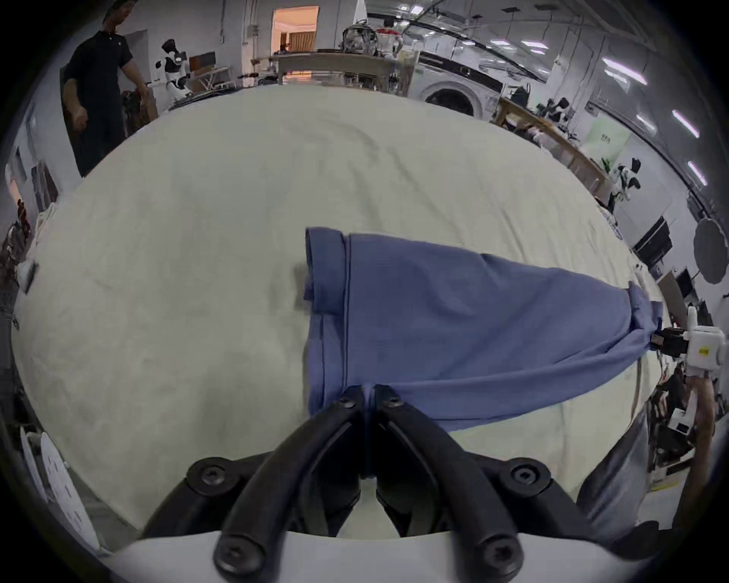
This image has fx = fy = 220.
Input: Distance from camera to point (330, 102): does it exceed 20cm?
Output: yes
